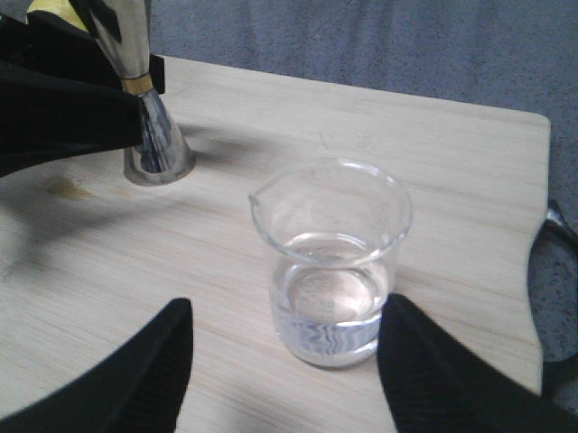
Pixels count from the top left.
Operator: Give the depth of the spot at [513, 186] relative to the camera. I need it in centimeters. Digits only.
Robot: 22.9
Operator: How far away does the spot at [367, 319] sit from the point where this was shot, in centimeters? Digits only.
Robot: 15.3
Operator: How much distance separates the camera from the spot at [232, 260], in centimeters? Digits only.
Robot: 19.8
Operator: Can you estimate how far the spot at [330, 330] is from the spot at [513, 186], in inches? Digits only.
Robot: 5.4
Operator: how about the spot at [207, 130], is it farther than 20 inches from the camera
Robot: No
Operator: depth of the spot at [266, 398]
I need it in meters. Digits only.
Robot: 0.150
